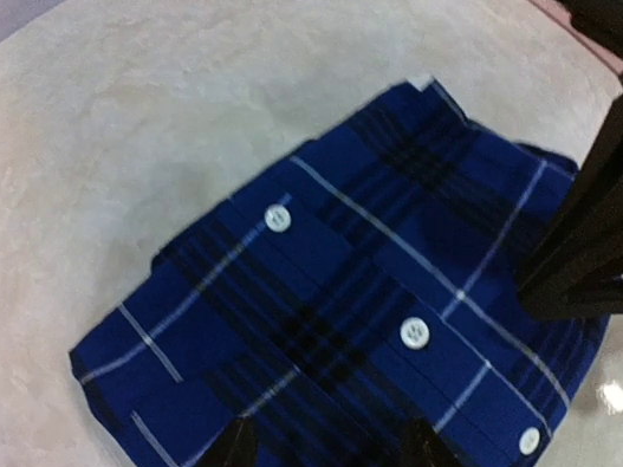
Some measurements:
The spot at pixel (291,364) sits 172mm from the camera.
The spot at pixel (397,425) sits 155mm from the camera.
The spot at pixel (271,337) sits 178mm from the camera.
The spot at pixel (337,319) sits 176mm from the camera.
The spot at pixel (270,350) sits 175mm from the camera.
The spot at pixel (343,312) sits 177mm from the camera.
